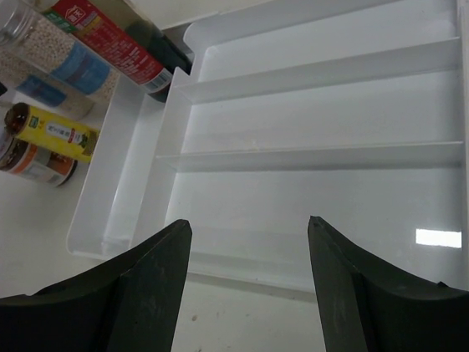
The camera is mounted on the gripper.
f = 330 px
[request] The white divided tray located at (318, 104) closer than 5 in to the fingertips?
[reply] No
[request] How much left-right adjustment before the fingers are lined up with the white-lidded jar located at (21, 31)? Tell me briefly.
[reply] Looks like 9.3 in left.
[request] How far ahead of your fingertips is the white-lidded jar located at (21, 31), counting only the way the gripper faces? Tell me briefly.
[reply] 9.9 in forward.
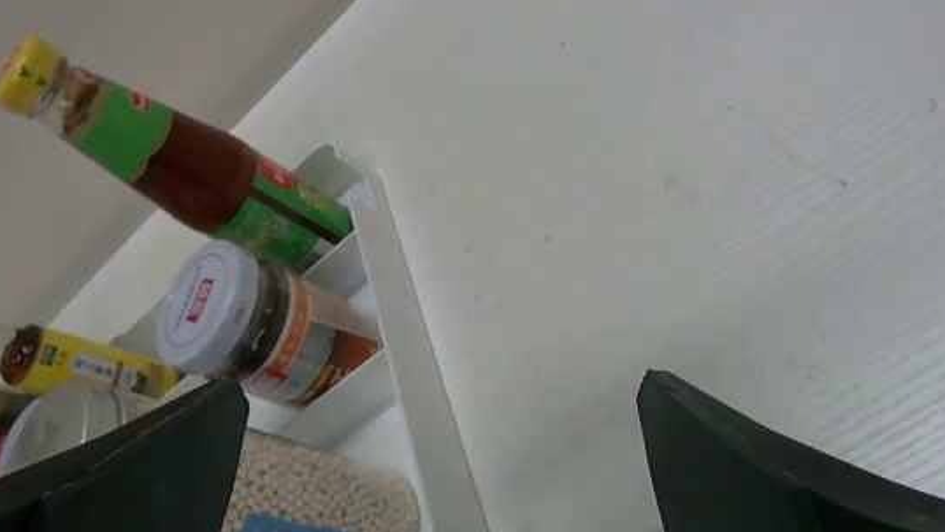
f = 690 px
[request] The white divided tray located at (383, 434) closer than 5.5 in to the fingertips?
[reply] No
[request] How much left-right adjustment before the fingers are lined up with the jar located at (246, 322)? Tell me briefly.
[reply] Looks like 3.4 in left.
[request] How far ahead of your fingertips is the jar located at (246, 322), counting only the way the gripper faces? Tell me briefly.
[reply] 4.0 in forward.
